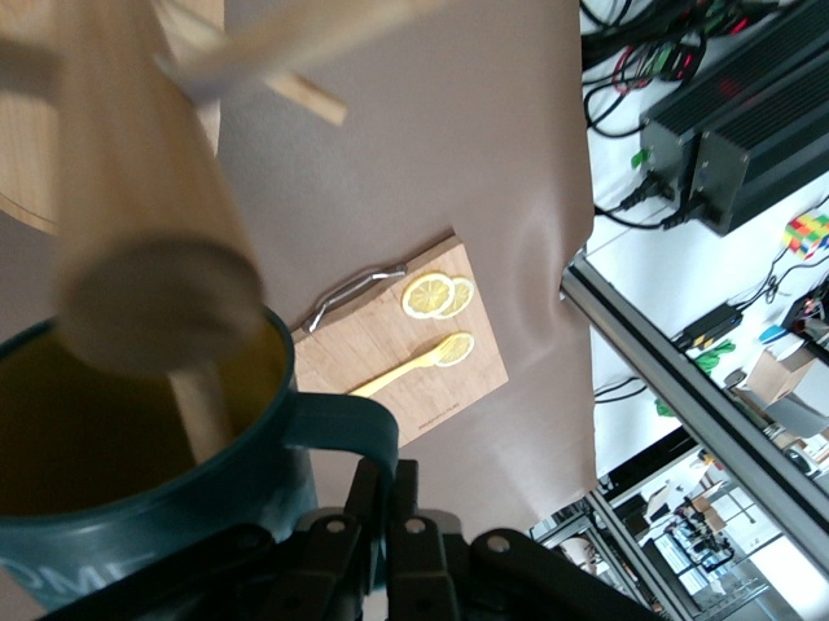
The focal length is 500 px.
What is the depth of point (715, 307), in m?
1.029
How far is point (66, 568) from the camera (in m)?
0.103
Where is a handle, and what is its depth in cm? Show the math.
Position in the image: (327, 421)
Edge pixels: (295, 408), (396, 452)
Size in the image = √((396 - 295)² + (452 - 408)²) = 110 px
True size ≈ 3.0 cm
Distance from the camera = focal length × true size / size in the image = 500 × 3.0 / 110 = 13.6 cm
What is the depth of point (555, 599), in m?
0.092
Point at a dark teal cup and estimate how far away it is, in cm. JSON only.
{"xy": [110, 527], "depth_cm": 9.8}
